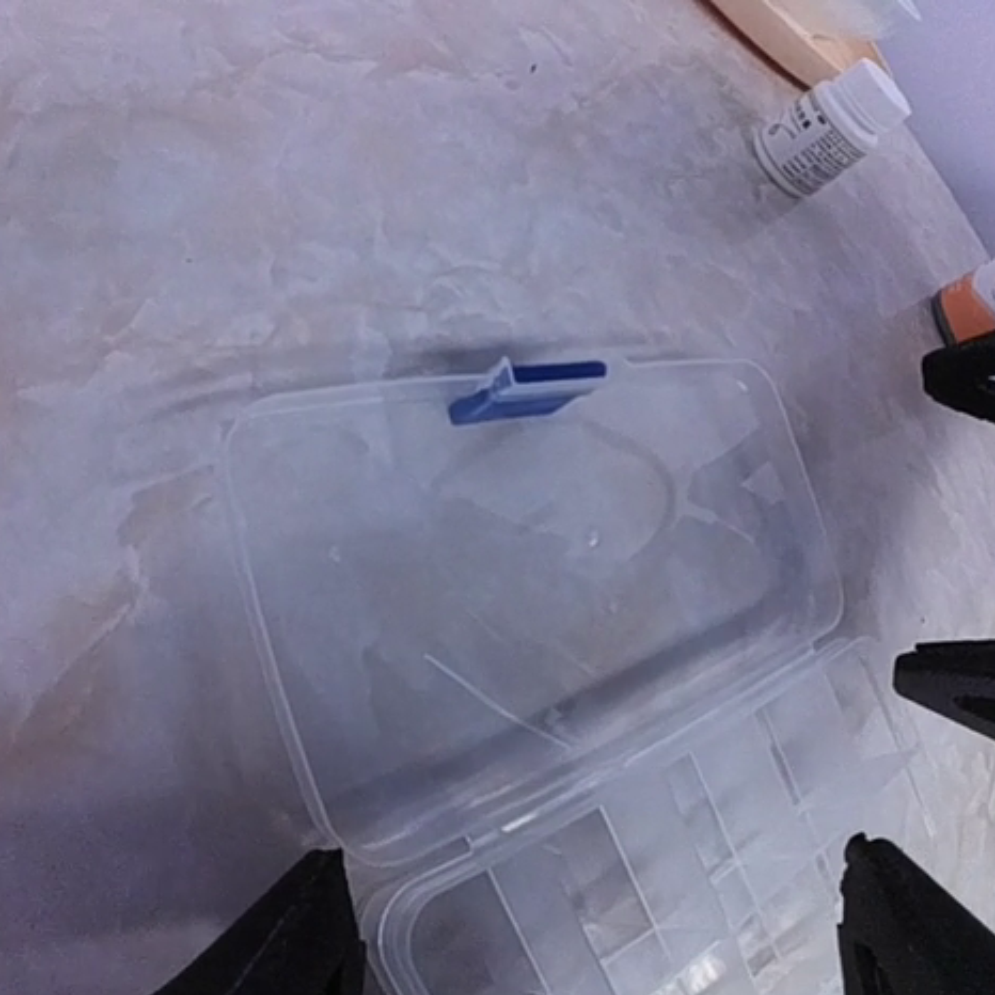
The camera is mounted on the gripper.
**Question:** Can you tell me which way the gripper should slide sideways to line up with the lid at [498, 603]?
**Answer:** left

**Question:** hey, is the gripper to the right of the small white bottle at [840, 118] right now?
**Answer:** no

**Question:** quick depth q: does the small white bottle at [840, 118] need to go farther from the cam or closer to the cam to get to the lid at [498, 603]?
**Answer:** closer

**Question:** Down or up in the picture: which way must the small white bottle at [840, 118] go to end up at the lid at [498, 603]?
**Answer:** down

